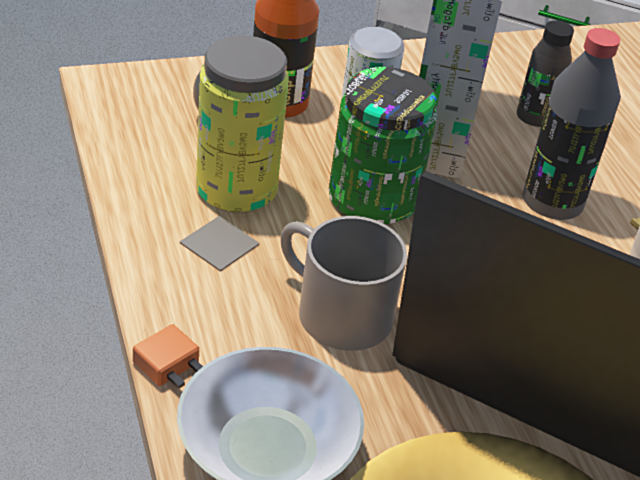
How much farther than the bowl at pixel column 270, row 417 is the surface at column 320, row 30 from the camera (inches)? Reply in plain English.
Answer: The surface at column 320, row 30 sits deeper in the scene than the bowl at pixel column 270, row 417, by 80.3 inches.
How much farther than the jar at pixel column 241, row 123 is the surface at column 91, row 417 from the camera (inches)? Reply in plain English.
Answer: The surface at column 91, row 417 sits deeper in the scene than the jar at pixel column 241, row 123, by 37.2 inches.
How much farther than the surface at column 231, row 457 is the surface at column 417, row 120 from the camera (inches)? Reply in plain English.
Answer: The surface at column 417, row 120 sits deeper in the scene than the surface at column 231, row 457, by 5.8 inches.
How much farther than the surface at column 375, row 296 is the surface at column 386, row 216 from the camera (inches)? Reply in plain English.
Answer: The surface at column 386, row 216 sits deeper in the scene than the surface at column 375, row 296, by 5.9 inches.
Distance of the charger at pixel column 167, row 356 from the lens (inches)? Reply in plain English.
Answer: From the viewpoint of this photo, the charger at pixel column 167, row 356 is 36.5 inches away.
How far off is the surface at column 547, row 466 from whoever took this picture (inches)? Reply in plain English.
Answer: In this image, the depth of the surface at column 547, row 466 is roughly 35.0 inches.
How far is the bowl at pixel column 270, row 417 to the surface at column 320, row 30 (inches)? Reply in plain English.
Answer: The Euclidean distance from the bowl at pixel column 270, row 417 to the surface at column 320, row 30 measures 84.6 inches.
